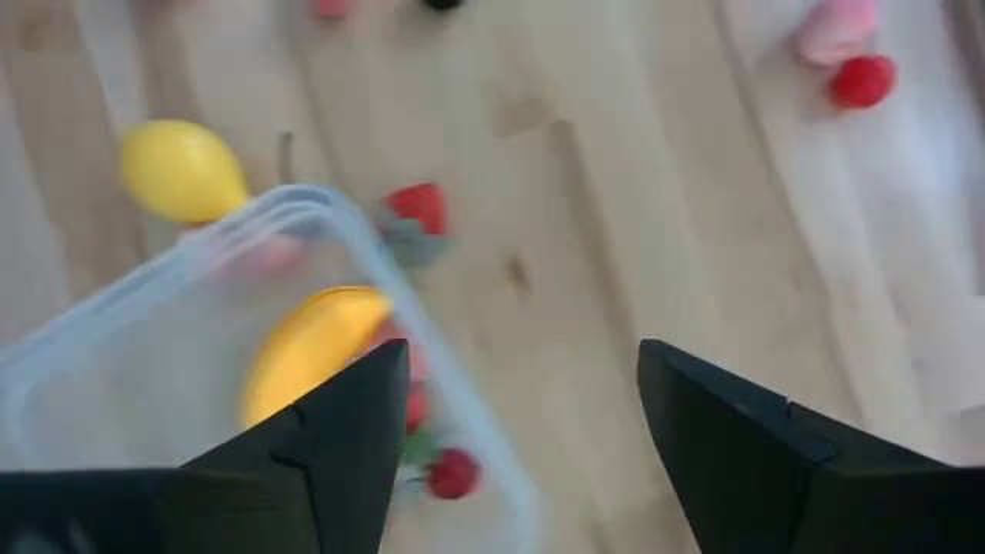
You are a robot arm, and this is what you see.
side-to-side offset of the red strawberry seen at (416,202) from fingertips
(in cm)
4.4 left
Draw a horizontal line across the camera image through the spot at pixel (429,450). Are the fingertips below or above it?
above
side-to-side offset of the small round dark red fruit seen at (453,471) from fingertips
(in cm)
2.9 left
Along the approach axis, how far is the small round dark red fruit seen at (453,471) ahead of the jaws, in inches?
4.0
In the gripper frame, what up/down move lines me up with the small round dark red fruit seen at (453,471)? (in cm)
12.3 down
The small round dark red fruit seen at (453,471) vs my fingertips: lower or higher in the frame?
lower
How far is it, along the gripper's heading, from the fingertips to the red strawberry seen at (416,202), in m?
0.126
